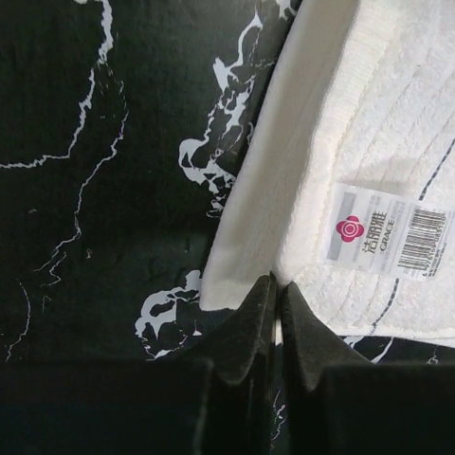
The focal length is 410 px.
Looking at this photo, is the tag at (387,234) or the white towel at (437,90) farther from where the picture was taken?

the tag

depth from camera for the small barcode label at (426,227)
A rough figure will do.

roughly 0.20 m

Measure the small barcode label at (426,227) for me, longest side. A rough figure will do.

roughly 0.03 m

